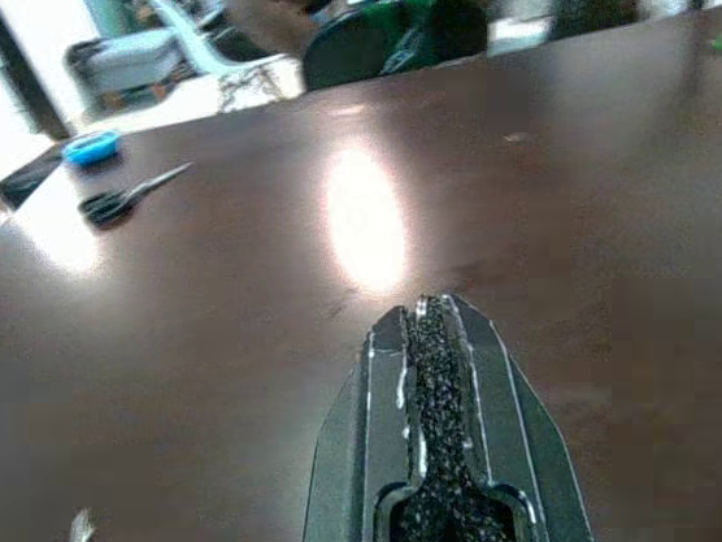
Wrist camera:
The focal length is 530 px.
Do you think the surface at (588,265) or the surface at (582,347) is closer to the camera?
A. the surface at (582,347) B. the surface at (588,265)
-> A.
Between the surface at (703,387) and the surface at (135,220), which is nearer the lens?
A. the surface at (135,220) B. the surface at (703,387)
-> B.
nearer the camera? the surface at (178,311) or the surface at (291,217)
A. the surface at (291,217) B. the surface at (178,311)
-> B.
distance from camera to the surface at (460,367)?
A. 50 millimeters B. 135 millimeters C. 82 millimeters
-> C.
